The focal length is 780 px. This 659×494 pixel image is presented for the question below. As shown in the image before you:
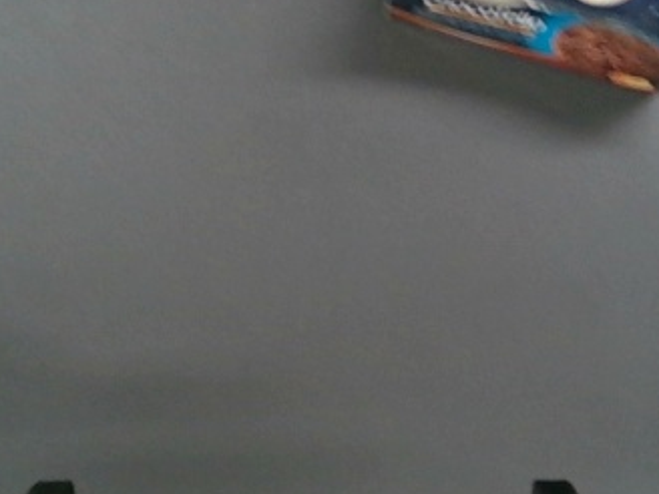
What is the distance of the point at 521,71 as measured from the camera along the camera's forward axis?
42.1cm

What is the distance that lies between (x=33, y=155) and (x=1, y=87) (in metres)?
0.042

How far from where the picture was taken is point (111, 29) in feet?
1.410

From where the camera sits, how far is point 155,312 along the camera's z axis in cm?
44.9

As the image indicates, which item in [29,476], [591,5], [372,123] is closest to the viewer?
[591,5]

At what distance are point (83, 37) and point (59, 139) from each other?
0.059 m

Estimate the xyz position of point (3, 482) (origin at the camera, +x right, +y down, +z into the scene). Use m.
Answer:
(-0.195, 0.141, 0.467)

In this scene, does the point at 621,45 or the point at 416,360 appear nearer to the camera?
the point at 621,45

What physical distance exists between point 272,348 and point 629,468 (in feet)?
0.716

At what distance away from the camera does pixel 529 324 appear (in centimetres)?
43.8

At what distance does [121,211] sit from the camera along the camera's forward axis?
0.443 metres

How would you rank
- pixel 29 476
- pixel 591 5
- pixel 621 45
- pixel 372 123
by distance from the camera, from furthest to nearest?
1. pixel 29 476
2. pixel 372 123
3. pixel 621 45
4. pixel 591 5

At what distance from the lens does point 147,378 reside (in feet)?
1.490

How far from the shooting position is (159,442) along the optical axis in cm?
45.9

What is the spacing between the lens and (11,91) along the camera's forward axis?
43.7 centimetres

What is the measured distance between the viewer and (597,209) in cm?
42.8

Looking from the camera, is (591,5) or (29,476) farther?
(29,476)

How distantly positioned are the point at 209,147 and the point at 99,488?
213 mm

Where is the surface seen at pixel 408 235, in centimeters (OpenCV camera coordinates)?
(4.5, -0.6, 43.6)

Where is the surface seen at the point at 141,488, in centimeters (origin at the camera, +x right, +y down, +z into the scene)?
(-11.1, 14.3, 46.3)

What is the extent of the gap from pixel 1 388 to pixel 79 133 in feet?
0.519

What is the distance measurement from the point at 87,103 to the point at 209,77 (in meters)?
0.071

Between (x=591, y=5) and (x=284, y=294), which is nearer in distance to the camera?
(x=591, y=5)
